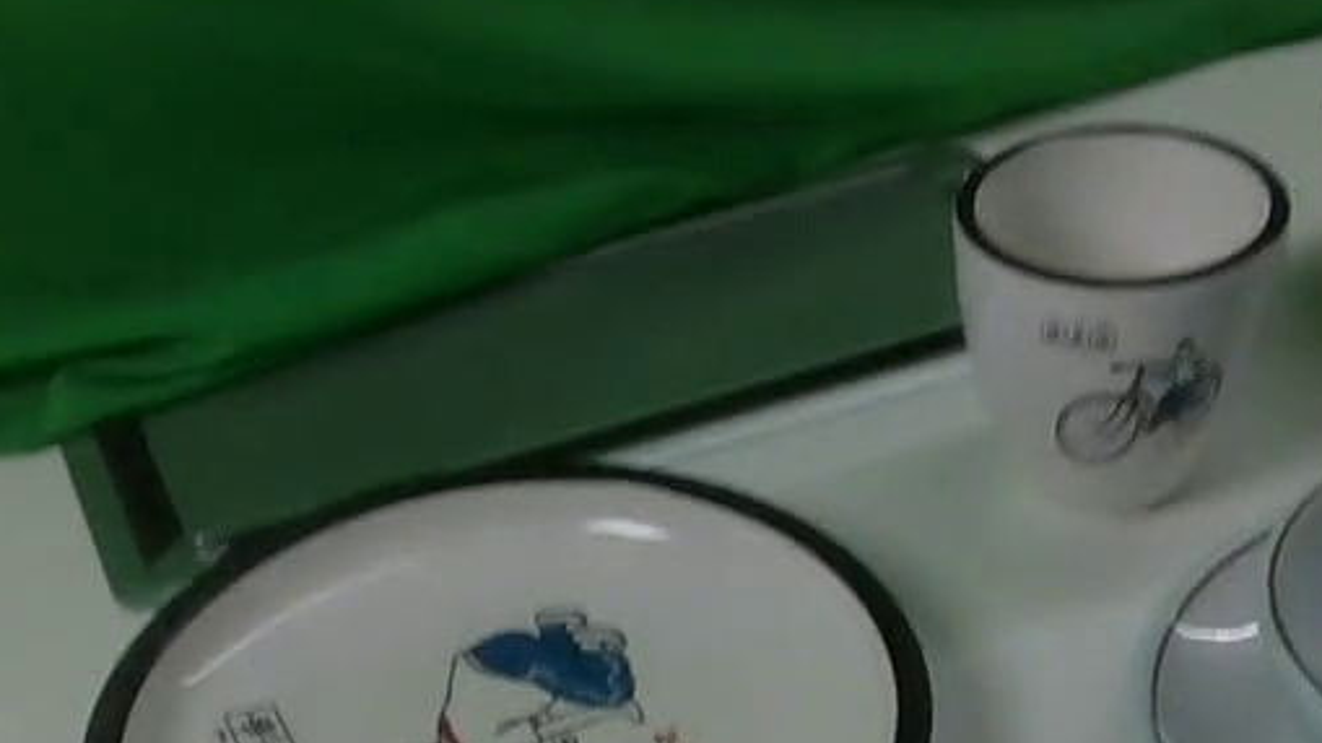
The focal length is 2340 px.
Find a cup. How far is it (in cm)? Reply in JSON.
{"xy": [1125, 216], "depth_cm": 58.3}
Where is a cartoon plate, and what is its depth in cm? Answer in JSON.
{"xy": [515, 731], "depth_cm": 54.3}
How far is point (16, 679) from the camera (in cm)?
58.3
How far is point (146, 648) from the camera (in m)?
0.553
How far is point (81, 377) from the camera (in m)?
0.662
